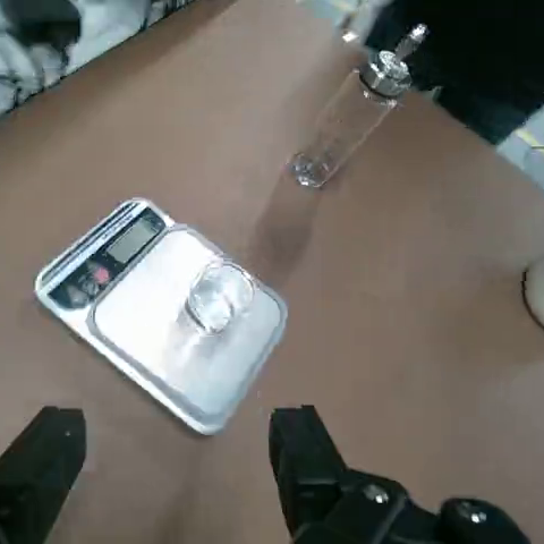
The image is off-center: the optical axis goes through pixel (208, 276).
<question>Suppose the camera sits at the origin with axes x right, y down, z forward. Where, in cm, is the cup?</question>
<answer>(0.7, 2.0, 41.4)</answer>
